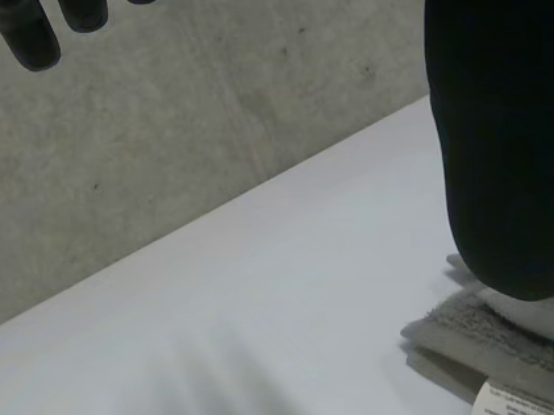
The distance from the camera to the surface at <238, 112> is 0.696 metres.
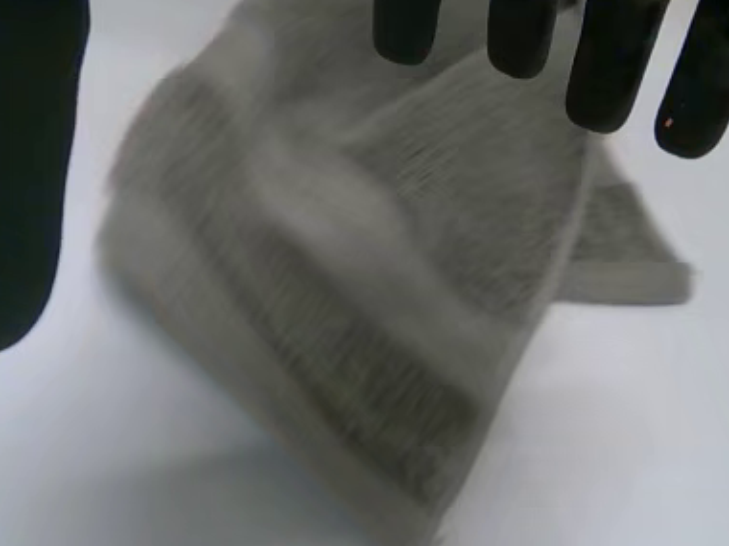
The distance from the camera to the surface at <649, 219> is 0.517 metres.
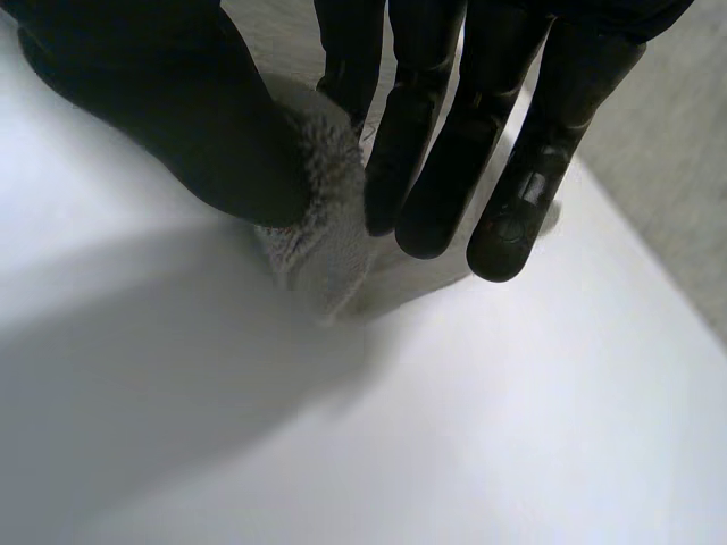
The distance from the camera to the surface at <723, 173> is 0.534 metres.
